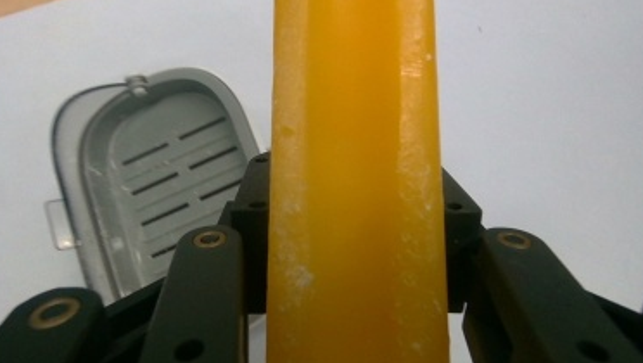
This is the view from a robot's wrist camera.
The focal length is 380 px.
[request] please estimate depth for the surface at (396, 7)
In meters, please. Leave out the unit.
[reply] 0.077
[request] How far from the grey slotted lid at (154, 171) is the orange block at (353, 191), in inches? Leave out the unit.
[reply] 5.5
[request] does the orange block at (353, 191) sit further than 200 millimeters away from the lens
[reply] No.
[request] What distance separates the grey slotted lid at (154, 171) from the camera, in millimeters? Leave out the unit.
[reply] 181
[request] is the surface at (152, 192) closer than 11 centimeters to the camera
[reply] No.
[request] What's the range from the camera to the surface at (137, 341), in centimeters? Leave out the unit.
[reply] 6.4
